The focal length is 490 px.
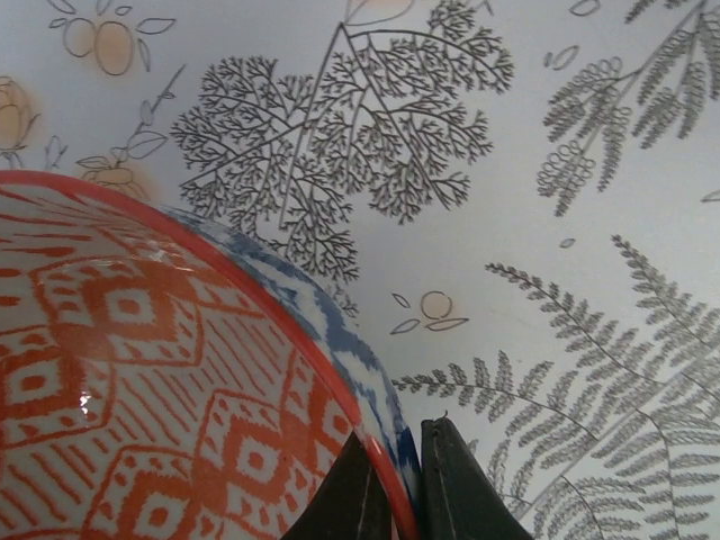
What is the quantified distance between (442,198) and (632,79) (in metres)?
0.046

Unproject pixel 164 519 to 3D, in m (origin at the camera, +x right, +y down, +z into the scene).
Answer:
(-0.050, 0.064, 0.129)

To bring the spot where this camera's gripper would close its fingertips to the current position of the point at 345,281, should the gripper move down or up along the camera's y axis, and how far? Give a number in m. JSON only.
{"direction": "up", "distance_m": 0.031}

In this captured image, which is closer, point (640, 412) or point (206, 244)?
point (206, 244)

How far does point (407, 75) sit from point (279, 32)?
32 millimetres

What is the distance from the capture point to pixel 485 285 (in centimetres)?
11.3

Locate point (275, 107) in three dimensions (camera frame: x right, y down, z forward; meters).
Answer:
(-0.020, -0.039, 0.118)

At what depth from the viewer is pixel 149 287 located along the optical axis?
4.49 inches

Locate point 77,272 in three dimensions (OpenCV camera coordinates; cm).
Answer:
(-6.2, 0.1, 11.2)

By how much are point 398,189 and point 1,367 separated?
3.96 inches

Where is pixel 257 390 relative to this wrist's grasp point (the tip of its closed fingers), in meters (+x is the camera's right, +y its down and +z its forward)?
(-0.033, -0.005, 0.024)

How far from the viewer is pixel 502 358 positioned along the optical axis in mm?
115

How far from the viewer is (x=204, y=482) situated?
5.00 inches

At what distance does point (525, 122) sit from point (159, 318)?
9.5cm

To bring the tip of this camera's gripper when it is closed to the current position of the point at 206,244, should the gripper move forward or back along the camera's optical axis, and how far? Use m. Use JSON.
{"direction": "back", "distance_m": 0.021}

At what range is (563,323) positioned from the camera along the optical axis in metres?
0.110

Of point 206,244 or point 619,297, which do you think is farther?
point 619,297

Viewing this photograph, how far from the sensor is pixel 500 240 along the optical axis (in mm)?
110

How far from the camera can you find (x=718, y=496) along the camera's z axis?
108 millimetres

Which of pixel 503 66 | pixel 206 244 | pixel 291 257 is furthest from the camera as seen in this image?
pixel 291 257

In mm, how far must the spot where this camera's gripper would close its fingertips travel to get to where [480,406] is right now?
32

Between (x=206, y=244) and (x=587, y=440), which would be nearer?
(x=206, y=244)

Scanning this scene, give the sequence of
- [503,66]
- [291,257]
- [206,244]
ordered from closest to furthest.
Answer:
[206,244] < [503,66] < [291,257]

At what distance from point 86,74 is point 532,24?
0.111m

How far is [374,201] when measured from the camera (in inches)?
4.56

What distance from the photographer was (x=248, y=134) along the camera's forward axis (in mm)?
121

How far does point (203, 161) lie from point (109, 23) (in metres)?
0.041
